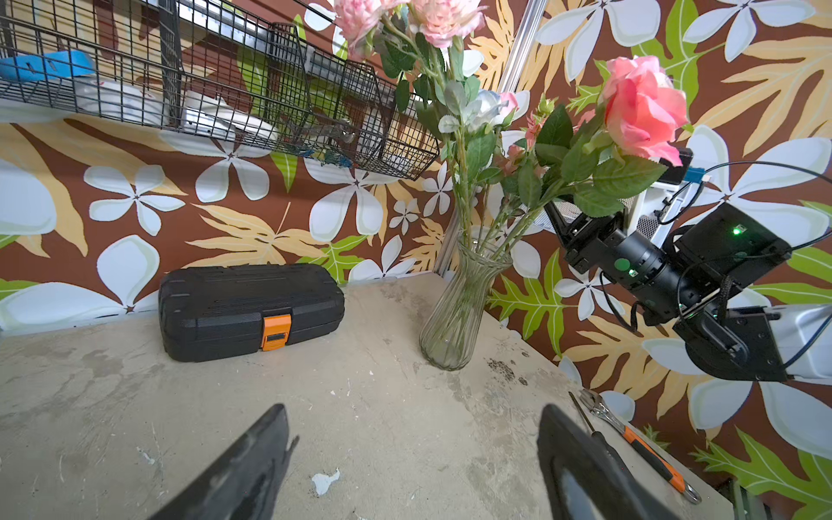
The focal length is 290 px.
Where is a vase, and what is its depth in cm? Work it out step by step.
Location: (452, 327)
Opposite edges: (437, 366), (487, 246)
Size in the image = √((487 − 437)² + (366 − 246)²) = 130 px
True size ≈ 21.9 cm
Distance from the camera = focal length × true size / size in the image = 290 × 21.9 / 130 = 48.9 cm
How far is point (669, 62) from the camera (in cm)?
54.6
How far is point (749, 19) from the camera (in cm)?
47.3
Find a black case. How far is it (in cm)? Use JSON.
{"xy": [215, 302], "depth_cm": 39.3}
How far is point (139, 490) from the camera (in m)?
0.261
